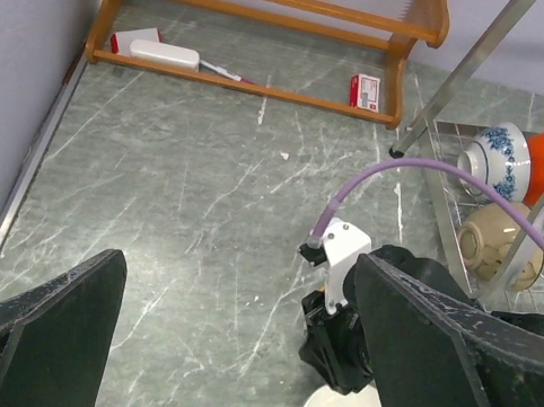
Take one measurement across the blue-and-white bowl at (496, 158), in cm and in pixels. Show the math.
Physical span ≈ 8.3 cm
Edges: (474, 138), (530, 175)
Apparent span = √((530 − 474)² + (175 − 138)²) = 67 px
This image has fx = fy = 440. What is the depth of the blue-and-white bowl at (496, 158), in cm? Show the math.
Distance from the camera = focal length × physical span / apparent span = 440 × 8.3 / 67 = 54.5 cm
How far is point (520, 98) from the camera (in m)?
0.81
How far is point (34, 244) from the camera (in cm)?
53.6
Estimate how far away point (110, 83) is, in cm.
66.4
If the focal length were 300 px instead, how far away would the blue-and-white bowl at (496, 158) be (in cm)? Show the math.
Distance from the camera = focal length × physical span / apparent span = 300 × 8.3 / 67 = 37.2 cm
